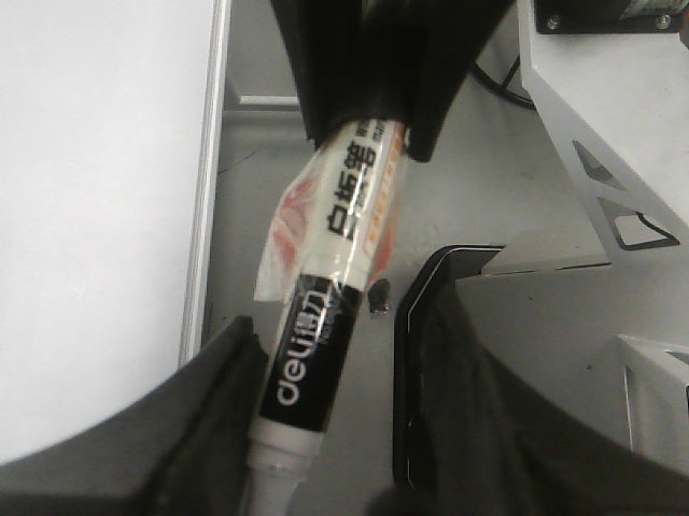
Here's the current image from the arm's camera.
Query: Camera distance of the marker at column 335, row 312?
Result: 10.6 cm
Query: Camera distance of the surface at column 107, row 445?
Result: 6.9 cm
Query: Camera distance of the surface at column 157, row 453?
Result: 6.6 cm
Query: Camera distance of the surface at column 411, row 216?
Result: 112.7 cm
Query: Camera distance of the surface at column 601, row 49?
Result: 37.1 cm
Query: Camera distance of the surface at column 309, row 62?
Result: 11.0 cm
